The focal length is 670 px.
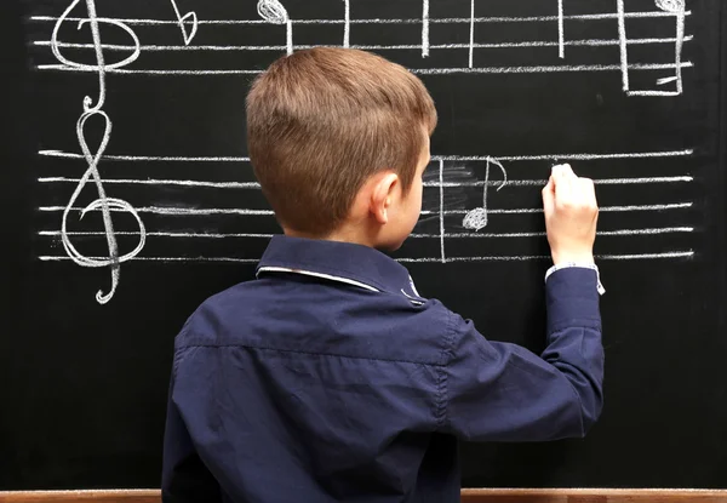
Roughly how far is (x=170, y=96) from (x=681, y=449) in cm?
100

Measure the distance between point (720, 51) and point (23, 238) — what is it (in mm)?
1125

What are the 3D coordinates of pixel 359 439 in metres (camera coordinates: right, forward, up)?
(0.00, 0.74, -0.21)

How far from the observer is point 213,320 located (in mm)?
791

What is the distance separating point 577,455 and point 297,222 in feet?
2.08

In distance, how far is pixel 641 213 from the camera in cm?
104

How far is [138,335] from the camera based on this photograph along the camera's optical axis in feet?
3.63

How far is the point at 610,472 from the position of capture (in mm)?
1100

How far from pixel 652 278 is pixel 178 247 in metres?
0.76

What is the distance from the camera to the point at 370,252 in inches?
31.4

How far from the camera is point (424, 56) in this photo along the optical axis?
1.03 meters

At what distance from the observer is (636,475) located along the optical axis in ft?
3.61

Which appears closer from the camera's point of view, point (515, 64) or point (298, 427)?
point (298, 427)

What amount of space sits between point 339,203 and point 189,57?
0.44 m

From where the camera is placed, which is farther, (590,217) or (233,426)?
(590,217)

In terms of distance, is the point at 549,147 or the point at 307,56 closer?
the point at 307,56

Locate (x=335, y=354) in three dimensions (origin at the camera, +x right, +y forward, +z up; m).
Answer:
(-0.03, 0.75, -0.11)

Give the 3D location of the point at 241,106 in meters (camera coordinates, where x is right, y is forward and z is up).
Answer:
(-0.19, 1.06, 0.23)

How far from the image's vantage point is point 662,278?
3.45 ft

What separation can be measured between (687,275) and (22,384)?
3.57ft

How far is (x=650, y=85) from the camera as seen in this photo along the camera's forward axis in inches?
40.1
